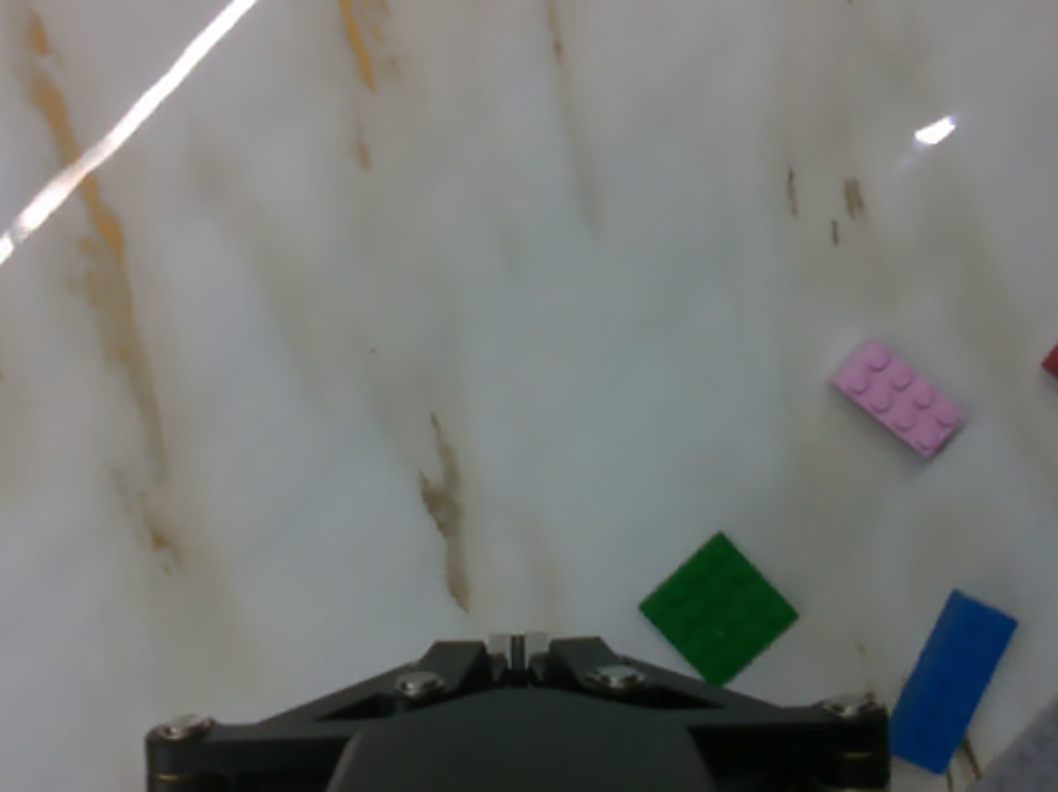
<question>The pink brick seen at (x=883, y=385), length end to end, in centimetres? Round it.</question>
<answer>3 centimetres.</answer>
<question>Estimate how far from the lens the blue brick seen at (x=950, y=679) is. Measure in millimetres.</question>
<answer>289 millimetres.</answer>
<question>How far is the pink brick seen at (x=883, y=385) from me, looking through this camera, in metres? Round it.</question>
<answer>0.29 metres.</answer>
